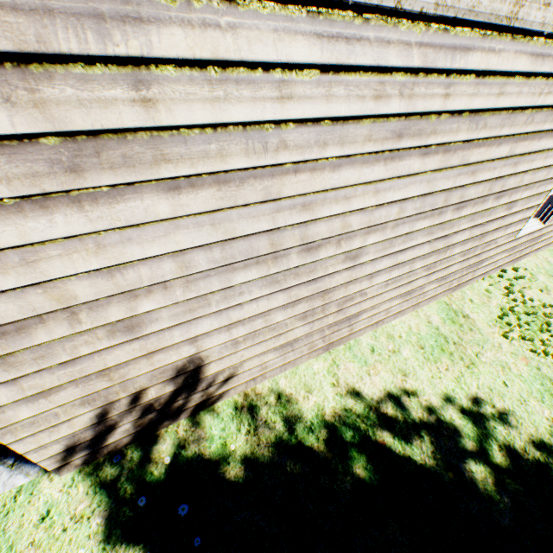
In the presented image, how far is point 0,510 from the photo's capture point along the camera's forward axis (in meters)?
2.51

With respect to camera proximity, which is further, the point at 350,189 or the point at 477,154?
the point at 477,154

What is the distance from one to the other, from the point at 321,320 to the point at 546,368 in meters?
3.60

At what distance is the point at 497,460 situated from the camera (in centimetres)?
311

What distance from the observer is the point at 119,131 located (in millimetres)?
1242

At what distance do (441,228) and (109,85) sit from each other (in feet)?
11.4

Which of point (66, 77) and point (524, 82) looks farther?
point (524, 82)

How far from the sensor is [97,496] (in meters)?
2.63

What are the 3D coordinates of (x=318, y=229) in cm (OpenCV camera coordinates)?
(35, -39, 228)

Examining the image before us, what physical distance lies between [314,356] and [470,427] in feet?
6.66

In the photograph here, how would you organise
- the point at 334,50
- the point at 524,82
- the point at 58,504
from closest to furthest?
the point at 334,50 → the point at 524,82 → the point at 58,504

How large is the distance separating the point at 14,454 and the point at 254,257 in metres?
3.26

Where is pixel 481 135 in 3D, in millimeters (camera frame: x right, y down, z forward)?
(1895, -1304, 2553)

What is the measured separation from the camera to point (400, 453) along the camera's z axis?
3.09 metres

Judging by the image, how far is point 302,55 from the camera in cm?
141

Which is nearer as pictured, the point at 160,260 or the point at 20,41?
the point at 20,41

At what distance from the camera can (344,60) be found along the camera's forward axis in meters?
1.53

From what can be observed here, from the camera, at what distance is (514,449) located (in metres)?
3.21

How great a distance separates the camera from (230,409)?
3.31 m

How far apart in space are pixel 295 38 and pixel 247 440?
348 centimetres

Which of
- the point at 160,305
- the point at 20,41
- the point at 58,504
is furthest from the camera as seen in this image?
the point at 58,504

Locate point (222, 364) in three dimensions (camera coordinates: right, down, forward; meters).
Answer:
(-0.56, 0.91, 2.86)

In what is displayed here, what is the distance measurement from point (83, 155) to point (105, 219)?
1.04 feet
